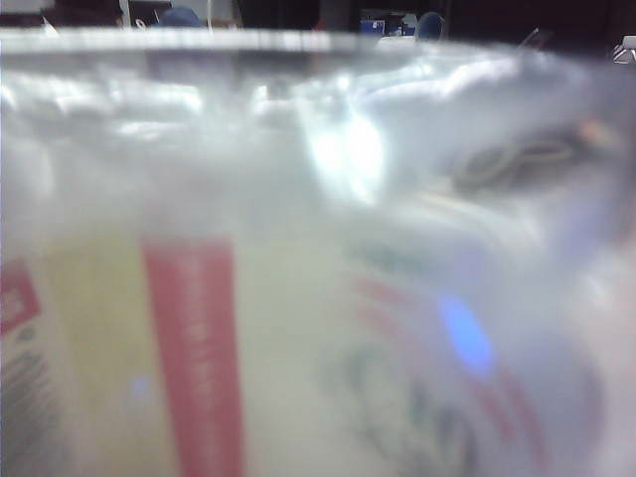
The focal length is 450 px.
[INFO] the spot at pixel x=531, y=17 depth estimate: 113.7 centimetres
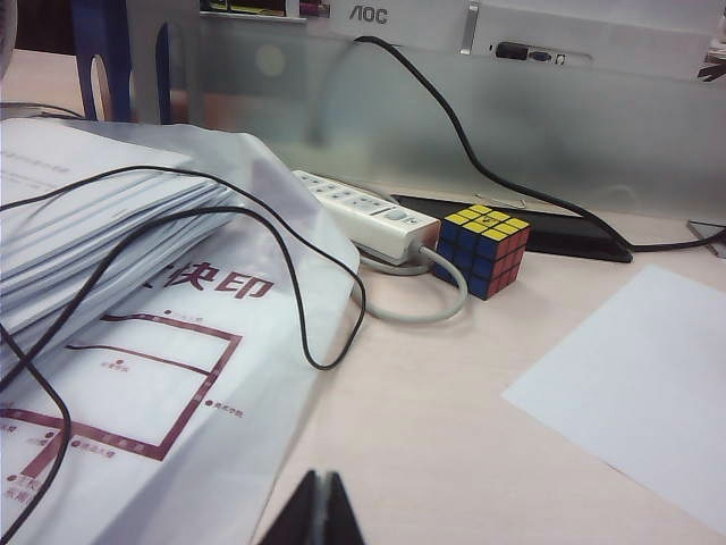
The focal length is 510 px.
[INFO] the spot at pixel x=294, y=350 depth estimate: 32.5 centimetres
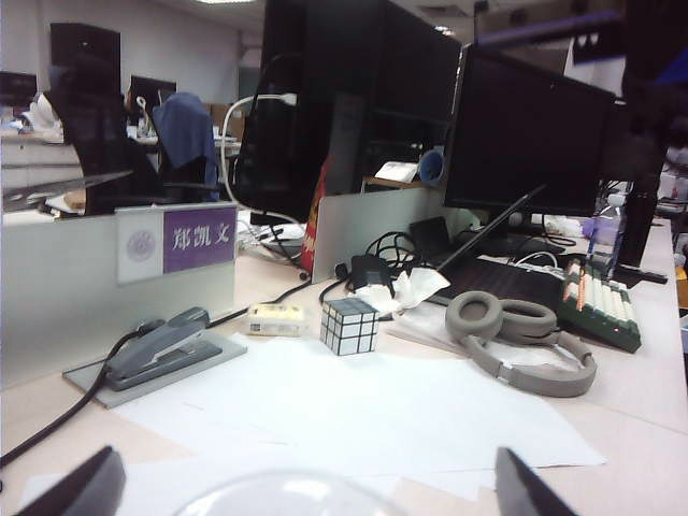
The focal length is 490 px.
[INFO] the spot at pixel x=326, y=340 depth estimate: 65.9 centimetres
